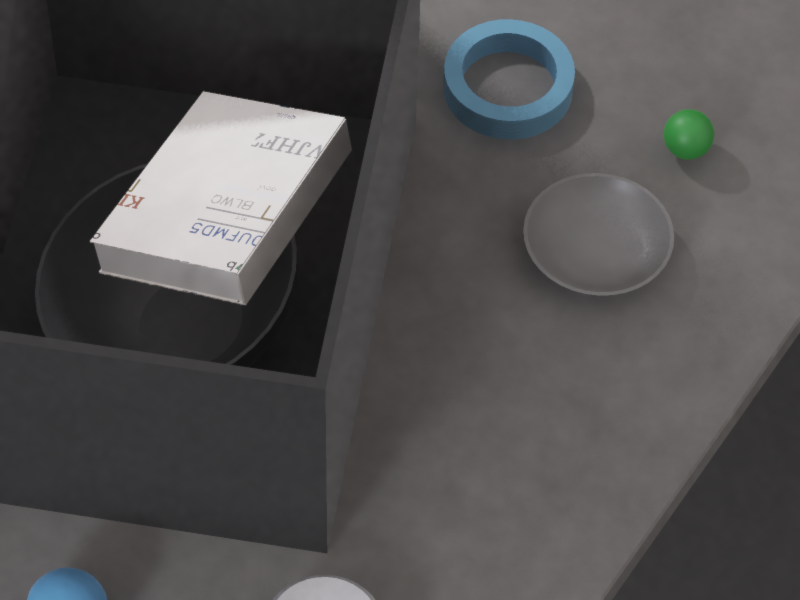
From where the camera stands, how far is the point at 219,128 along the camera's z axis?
1.942 meters

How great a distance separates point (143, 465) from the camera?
1832 millimetres

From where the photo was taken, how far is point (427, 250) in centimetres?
204.4

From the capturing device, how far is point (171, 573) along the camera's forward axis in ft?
6.174

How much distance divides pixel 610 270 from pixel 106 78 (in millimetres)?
437

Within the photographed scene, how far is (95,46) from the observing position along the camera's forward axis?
2093mm

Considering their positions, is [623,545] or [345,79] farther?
[345,79]

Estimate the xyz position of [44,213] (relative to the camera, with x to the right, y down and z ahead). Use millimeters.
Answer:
(-277, -67, 2054)

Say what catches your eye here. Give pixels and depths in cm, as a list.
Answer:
- book [222,197]: 188.3 cm

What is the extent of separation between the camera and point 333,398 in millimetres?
1773

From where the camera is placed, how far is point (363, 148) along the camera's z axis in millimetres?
2096

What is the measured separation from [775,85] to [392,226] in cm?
34.7

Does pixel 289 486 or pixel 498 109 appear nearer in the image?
pixel 289 486

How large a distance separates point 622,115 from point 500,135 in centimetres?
10.2

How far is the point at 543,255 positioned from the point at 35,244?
15.42 inches

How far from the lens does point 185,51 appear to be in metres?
2.079

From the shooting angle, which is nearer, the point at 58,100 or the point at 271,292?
the point at 271,292

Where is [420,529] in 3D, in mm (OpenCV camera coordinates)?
(15, 166, 1905)
